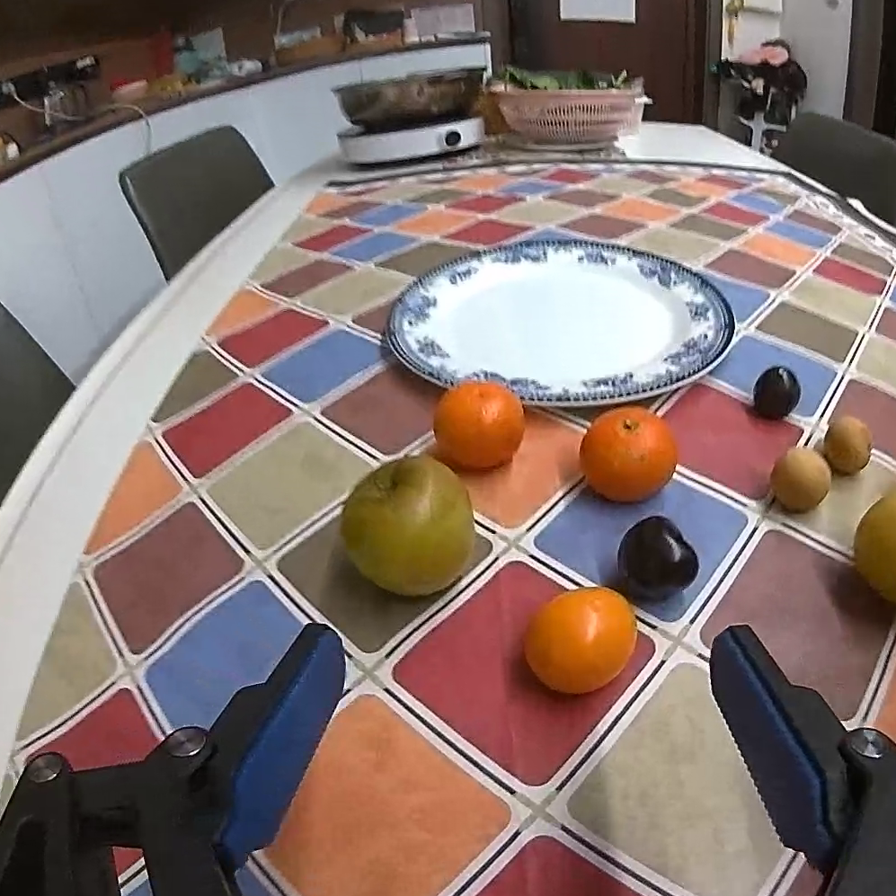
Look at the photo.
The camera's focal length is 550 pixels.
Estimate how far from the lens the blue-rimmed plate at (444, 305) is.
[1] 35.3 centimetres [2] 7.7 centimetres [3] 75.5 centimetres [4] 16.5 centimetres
[1]
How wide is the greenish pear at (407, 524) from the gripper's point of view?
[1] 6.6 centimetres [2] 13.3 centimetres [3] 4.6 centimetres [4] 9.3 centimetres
[3]
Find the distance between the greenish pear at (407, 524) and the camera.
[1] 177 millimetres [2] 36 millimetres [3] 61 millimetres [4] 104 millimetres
[1]
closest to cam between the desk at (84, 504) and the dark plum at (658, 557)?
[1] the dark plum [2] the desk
[1]
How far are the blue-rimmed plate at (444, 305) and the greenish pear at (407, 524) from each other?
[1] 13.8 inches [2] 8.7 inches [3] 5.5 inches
[2]
